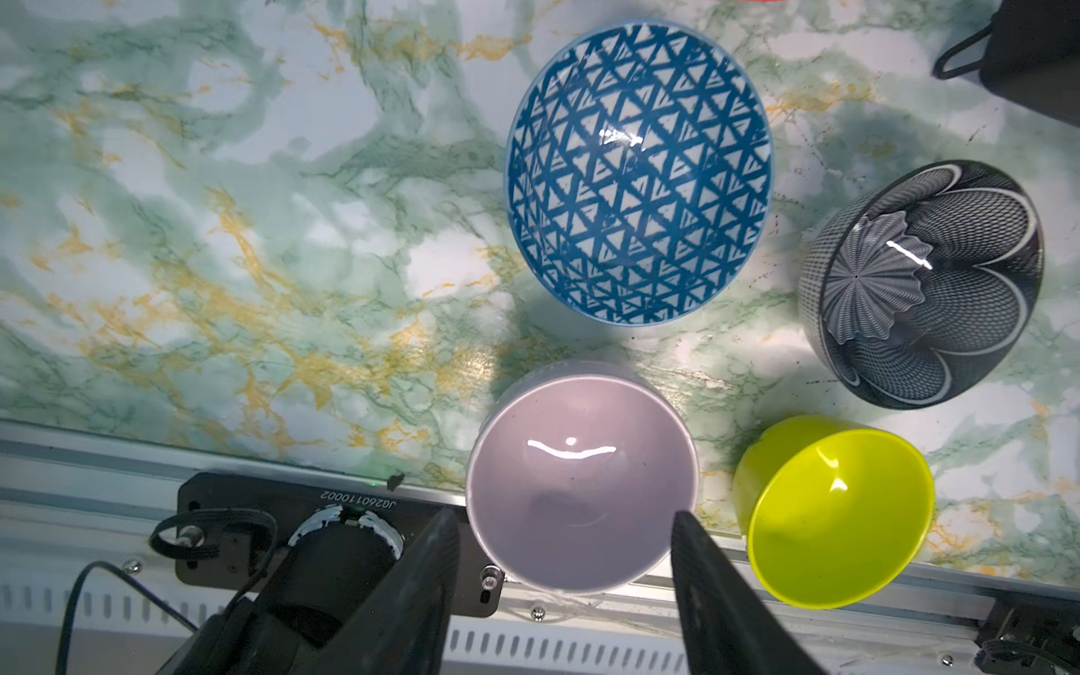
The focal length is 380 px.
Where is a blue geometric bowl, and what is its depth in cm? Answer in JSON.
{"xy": [641, 174], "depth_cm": 20.6}
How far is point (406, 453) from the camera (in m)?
0.242
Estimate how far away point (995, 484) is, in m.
0.294
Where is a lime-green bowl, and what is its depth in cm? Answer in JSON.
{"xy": [835, 514], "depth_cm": 26.1}
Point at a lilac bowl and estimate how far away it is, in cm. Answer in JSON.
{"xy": [582, 444], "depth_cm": 25.0}
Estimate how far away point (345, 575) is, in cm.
22.3
